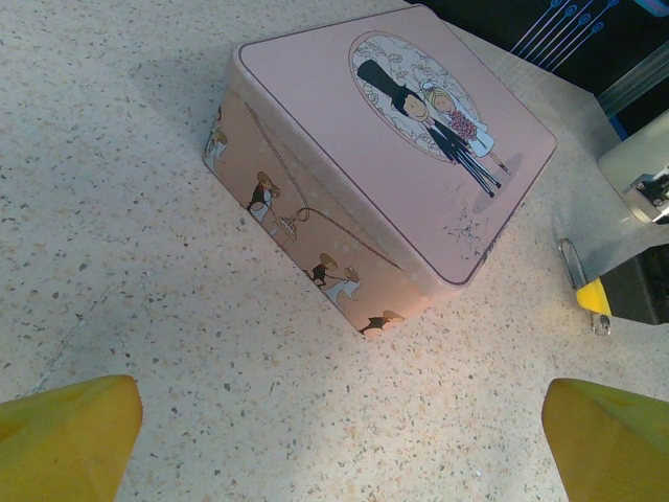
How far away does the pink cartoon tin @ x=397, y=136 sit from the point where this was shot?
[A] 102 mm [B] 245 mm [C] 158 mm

B

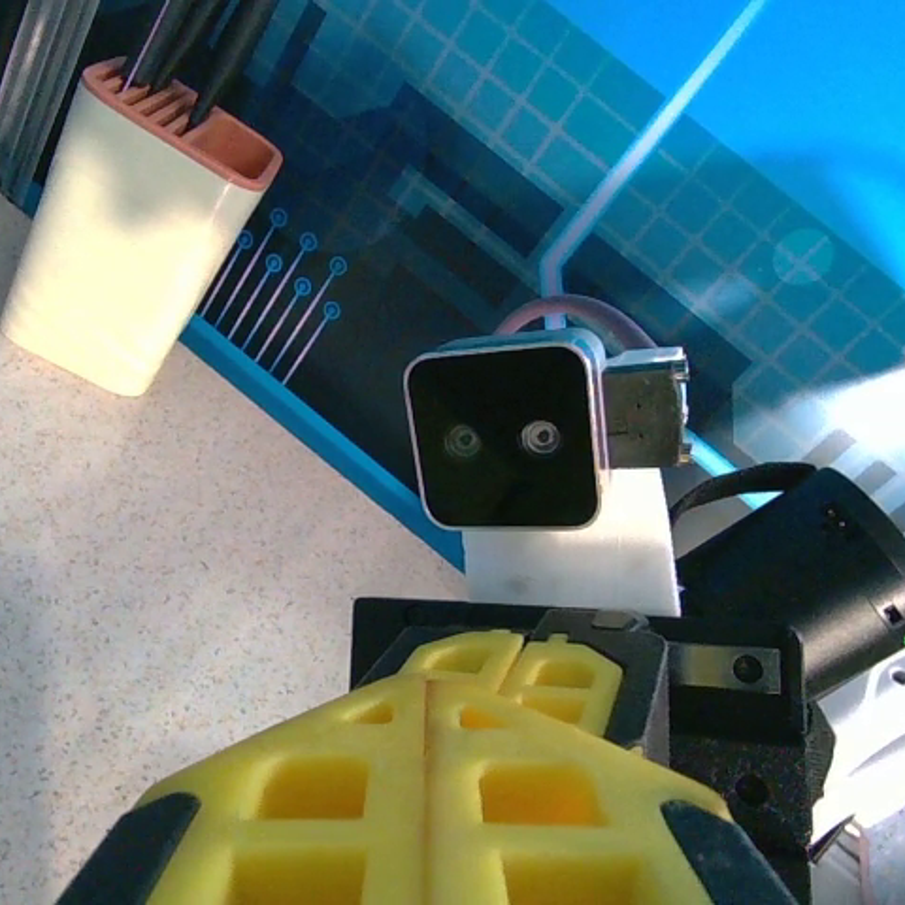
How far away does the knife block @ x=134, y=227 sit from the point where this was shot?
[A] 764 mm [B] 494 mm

B

